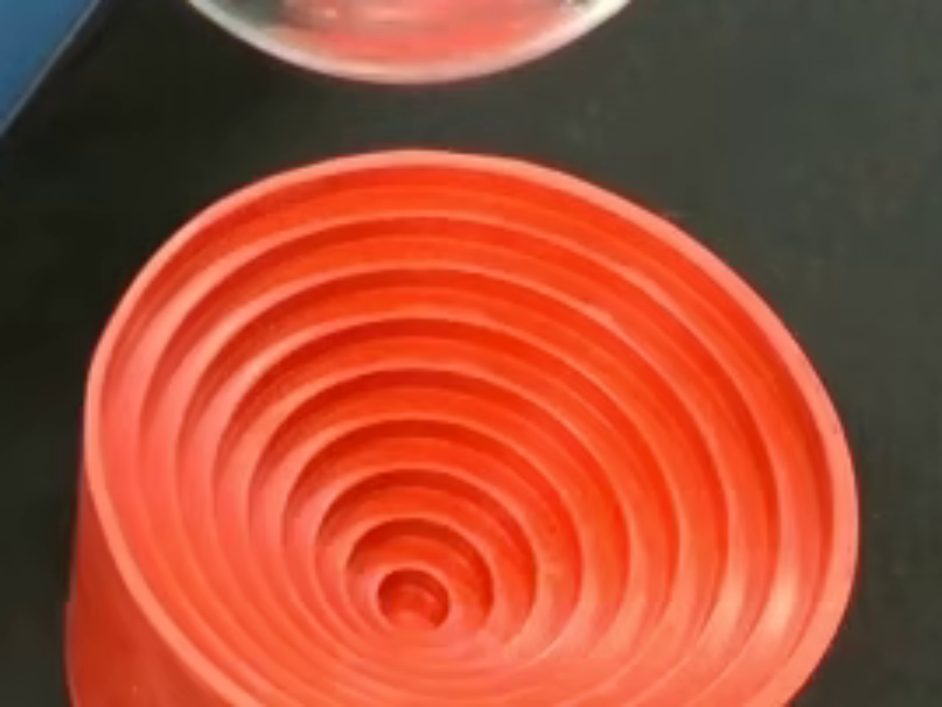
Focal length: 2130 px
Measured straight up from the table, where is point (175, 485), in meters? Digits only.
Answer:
0.037
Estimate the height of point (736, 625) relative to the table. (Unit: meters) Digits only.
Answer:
0.037
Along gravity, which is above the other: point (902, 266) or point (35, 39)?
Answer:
point (35, 39)
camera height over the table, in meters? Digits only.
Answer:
0.261
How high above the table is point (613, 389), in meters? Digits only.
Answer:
0.032
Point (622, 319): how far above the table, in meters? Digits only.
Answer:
0.037
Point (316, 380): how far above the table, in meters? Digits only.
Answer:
0.026
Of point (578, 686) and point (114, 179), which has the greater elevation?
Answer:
point (578, 686)
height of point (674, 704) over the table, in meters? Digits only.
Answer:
0.037
